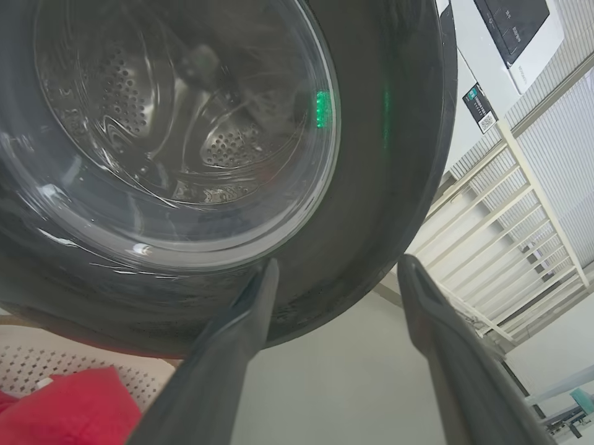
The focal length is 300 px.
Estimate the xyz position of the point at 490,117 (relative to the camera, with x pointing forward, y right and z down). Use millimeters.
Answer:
(346, 244, -134)

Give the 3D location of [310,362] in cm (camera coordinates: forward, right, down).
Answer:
(88.2, 4.1, 40.8)

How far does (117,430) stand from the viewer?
384 mm

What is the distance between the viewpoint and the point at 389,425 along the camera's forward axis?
0.892m

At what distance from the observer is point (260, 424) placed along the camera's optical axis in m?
0.642

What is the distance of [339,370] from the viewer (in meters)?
0.941

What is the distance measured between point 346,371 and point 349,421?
0.551ft

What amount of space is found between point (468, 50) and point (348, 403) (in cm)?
90.4

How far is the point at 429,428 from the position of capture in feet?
3.299

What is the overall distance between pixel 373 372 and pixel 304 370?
1.131 ft

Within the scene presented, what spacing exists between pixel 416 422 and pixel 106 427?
979 millimetres

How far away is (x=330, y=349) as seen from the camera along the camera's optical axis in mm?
987

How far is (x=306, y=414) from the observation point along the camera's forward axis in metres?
0.736

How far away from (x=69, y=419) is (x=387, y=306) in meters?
1.415

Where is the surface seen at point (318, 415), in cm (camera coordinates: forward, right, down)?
(75.7, 5.6, 48.5)

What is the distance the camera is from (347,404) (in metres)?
0.847

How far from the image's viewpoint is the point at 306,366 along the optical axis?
2.822ft
